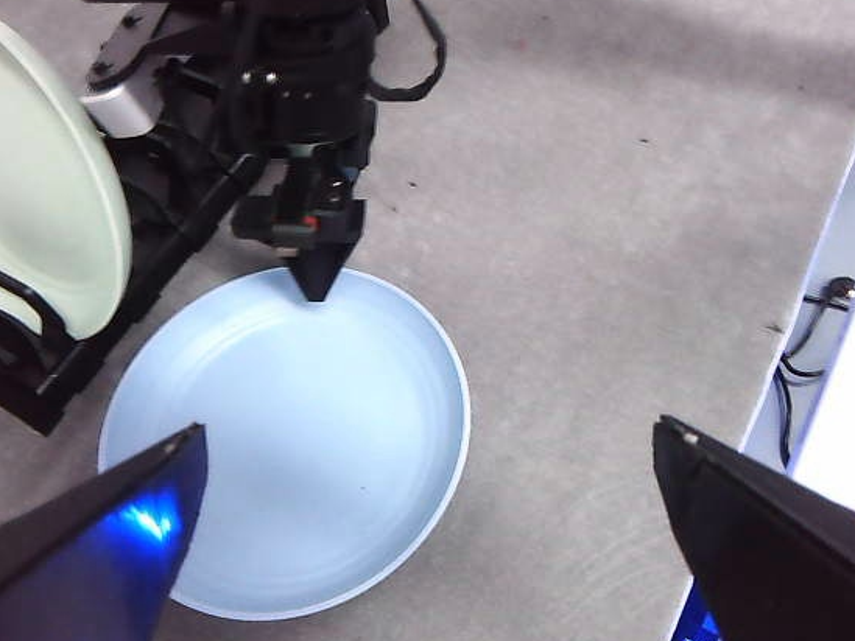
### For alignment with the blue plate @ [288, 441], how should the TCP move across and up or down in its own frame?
8.2 cm left, 14.4 cm down

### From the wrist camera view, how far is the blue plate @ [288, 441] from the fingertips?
about 28.7 cm

